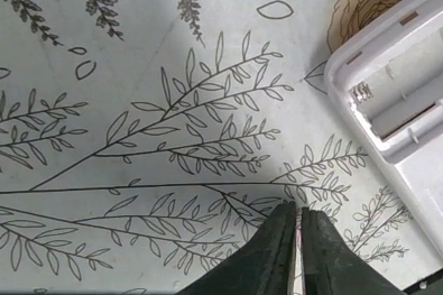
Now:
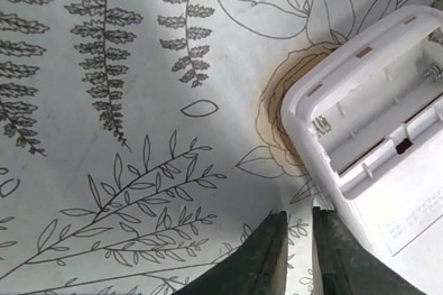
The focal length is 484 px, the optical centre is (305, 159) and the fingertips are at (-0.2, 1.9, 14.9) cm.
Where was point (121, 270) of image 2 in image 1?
[183, 177]
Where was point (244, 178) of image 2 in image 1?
[310, 93]
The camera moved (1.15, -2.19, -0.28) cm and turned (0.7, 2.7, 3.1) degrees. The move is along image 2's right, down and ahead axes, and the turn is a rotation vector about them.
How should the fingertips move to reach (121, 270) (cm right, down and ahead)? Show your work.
Match in image 1: (183, 177)
Lens distortion: small
With the camera's turn undone = (183, 177) rotated by (-0.7, -2.7, -3.1) degrees = (160, 190)
Disparity in y = 190 - 270 = -80 px
Pixels from centre = 190 - 159 = 31 px
Depth = (focal length * move down - pixels from centre * move ahead) / disparity = (484 * (-2.19) - 31 * (-0.28)) / (-80) = (-1059.96 - (-8.68)) / (-80) = -1051.28 / (-80) = 13.1 cm
Right of the camera = (x - centre x) * depth / focal length = (121 - 305) * 13.1 / 484 = -5.0 cm
Down from the camera = (y - centre y) * depth / focal length = (270 - 159) * 13.1 / 484 = 3.0 cm
Offset = (right, down, depth) - fingertips = (-5.0, 3.0, 13.1) - (-0.2, 1.9, 14.9) = (-4.8, 1.1, -1.8) cm
Between the fingers? maybe
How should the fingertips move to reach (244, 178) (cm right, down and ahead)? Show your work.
Match in image 1: (310, 93)
Lens distortion: small
With the camera's turn undone = (310, 93) rotated by (-0.7, -2.7, -3.1) degrees = (284, 99)
Disparity in y = 99 - 178 = -79 px
Pixels from centre = 99 - 159 = -60 px
Depth = (focal length * move down - pixels from centre * move ahead) / disparity = (484 * (-2.19) - (-60) * (-0.28)) / (-79) = (-1059.96 - 16.8) / (-79) = -1076.76 / (-79) = 13.6 cm
Right of the camera = (x - centre x) * depth / focal length = (244 - 305) * 13.6 / 484 = -1.7 cm
Down from the camera = (y - centre y) * depth / focal length = (178 - 159) * 13.6 / 484 = 0.5 cm
Offset = (right, down, depth) - fingertips = (-1.7, 0.5, 13.6) - (-0.2, 1.9, 14.9) = (-1.5, -1.4, -1.3) cm
Between the fingers? no
